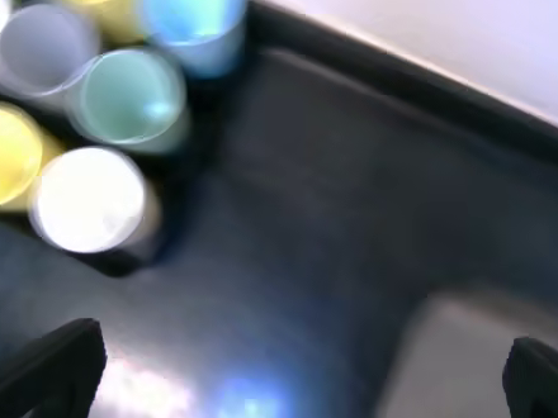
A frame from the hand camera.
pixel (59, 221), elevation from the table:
8.4 cm
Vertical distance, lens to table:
38.8 cm
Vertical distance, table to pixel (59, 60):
6.2 cm
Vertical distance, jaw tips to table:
28.7 cm
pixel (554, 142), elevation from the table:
2.9 cm
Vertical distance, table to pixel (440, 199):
0.0 cm
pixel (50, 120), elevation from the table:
2.7 cm
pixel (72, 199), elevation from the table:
8.4 cm
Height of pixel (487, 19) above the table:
12.1 cm
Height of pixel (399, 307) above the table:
0.0 cm
